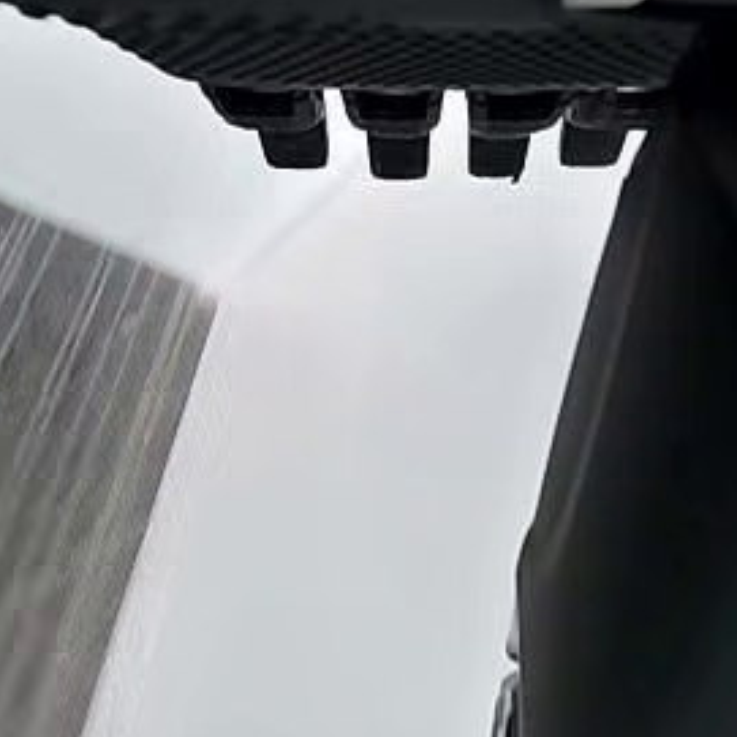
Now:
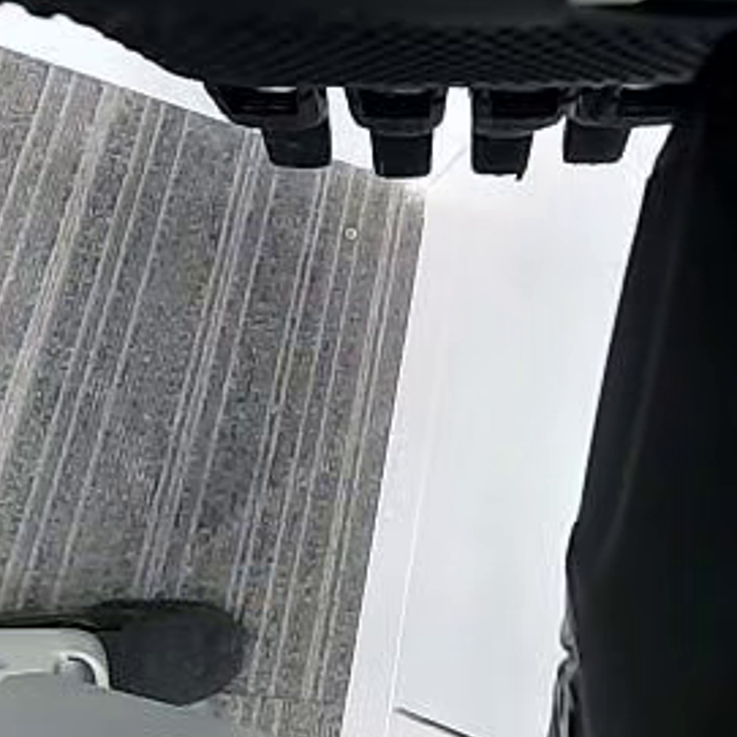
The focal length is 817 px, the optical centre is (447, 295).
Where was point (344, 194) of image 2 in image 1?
[128, 273]
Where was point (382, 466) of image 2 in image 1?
[124, 587]
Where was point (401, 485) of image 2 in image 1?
[139, 605]
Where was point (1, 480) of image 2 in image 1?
out of view
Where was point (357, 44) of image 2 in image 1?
on the gripper
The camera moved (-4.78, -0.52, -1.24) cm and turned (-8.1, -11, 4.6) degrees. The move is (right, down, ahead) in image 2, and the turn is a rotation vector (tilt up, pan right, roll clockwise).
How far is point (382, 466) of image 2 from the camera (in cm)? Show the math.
In image 1: (124, 587)
Lens distortion: small
With the camera's turn undone = (124, 587) rotated by (8.1, 11, -4.6) degrees = (321, 467)
Shift in x = 321 − 382 = -61 px
Pixels from centre = 321 − 447 = -126 px
Depth = (focal length × move right − pixels from centre × move ahead) / shift = (817 × (-4.78) − (-126) × (-1.24)) / (-61) = (-3905.26 − 156.24) / (-61) = -4061.5 / (-61) = 66.6 cm
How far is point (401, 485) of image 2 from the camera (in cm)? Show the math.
In image 1: (139, 605)
Lens distortion: small
With the camera's turn undone = (139, 605) rotated by (8.1, 11, -4.6) degrees = (336, 483)
Shift in x = 336 − 401 = -65 px
Pixels from centre = 336 − 447 = -111 px
Depth = (focal length × move right − pixels from centre × move ahead) / shift = (817 × (-4.78) − (-111) × (-1.24)) / (-65) = (-3905.26 − 137.64) / (-65) = -4042.9 / (-65) = 62.2 cm
